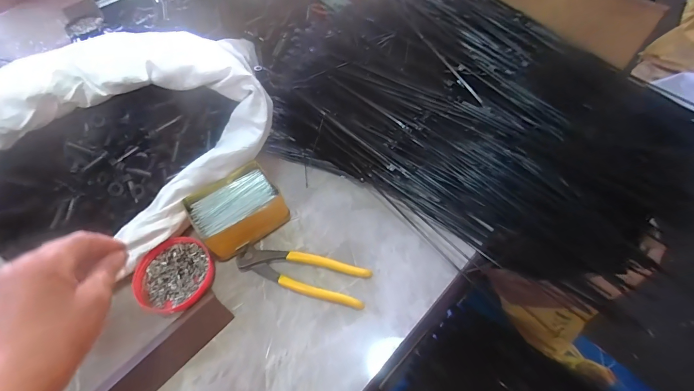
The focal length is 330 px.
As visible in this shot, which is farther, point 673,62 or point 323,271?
point 673,62

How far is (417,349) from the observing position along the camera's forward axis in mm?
1088

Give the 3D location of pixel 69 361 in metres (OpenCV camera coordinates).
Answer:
(-0.193, 0.115, 0.231)

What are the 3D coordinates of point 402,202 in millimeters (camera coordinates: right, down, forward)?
(75, 9, 448)

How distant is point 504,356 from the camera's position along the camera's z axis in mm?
1003

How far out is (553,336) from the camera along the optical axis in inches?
37.27

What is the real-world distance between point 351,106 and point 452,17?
0.205 meters

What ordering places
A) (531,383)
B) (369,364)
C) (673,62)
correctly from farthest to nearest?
(673,62) → (531,383) → (369,364)

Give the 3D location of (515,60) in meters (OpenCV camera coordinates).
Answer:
(0.238, -0.191, 0.470)

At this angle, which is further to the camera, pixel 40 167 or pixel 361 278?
pixel 40 167

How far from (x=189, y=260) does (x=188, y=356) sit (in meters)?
0.112

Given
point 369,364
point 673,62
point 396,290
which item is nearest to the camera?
point 369,364

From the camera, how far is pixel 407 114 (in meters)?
0.471

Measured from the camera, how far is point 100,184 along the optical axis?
16.87 inches

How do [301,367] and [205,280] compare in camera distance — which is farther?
[205,280]

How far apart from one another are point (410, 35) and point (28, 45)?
34.55 inches

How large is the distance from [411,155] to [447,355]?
0.806 meters

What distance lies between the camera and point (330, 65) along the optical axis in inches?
19.63

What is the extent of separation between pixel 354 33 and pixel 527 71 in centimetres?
27.2

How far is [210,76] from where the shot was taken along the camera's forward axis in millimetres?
385

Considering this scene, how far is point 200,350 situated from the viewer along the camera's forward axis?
1.228 ft

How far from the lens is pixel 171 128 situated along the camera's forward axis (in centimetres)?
45.2

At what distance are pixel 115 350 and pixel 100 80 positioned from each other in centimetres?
31.5
